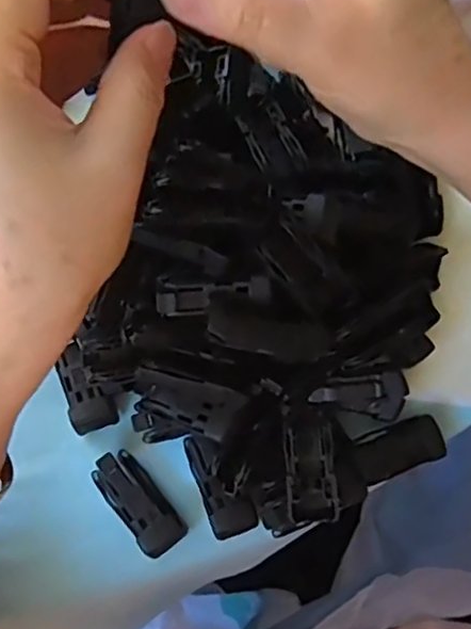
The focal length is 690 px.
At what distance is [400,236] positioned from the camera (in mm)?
306

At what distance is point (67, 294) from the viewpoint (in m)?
0.20

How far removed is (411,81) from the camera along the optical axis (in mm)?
223

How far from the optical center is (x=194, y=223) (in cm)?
25.1

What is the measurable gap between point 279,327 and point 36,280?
0.10m

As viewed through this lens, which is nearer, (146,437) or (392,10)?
(392,10)

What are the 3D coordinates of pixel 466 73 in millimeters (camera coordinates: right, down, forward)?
(75, -78, 229)

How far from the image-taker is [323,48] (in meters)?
0.21

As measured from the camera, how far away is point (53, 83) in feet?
0.75

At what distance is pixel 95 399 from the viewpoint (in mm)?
301

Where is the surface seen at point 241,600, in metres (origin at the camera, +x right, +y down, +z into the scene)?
(0.004, 0.236, 0.560)

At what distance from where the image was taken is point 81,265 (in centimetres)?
19.7

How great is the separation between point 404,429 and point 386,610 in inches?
6.61

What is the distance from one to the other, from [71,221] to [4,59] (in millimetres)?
46

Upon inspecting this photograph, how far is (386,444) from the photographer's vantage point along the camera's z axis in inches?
11.94

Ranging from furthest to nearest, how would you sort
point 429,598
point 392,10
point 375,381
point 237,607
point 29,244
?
1. point 237,607
2. point 429,598
3. point 375,381
4. point 392,10
5. point 29,244

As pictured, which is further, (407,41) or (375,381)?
(375,381)

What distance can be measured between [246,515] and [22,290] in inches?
5.99

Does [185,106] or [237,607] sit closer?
[185,106]

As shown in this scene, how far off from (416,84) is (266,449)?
0.529 ft

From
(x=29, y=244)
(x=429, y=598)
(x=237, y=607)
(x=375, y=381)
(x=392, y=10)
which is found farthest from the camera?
(x=237, y=607)

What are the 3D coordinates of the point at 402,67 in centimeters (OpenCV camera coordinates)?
(5.2, -7.8, 22.0)

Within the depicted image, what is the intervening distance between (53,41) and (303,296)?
124 millimetres
